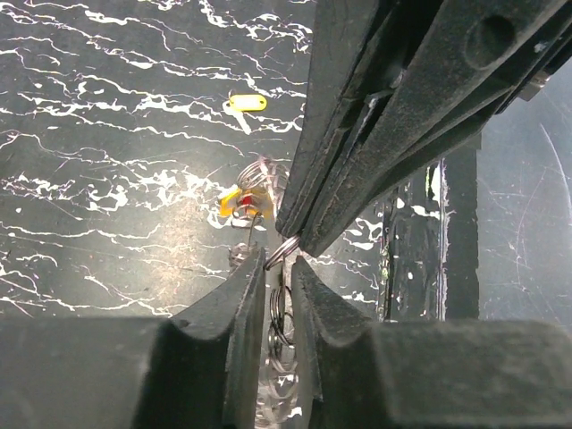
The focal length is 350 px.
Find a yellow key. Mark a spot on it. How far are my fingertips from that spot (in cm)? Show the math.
Where the fingertips would meet: pixel (275, 261), depth: about 14.9 cm
Yellow key: pixel (243, 103), depth: about 45.6 cm
Ahead = object depth - fingertip depth = 45.6 - 14.9 = 30.7 cm
Right of the fingertips: about -4.5 cm
Down from the fingertips: about -16.7 cm
Total distance = sqrt(ahead^2 + right^2 + down^2) = sqrt(30.7^2 + (-4.5)^2 + (-16.7)^2) = 35.2 cm
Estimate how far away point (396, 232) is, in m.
0.45
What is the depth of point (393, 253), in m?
0.44
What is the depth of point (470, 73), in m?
0.07
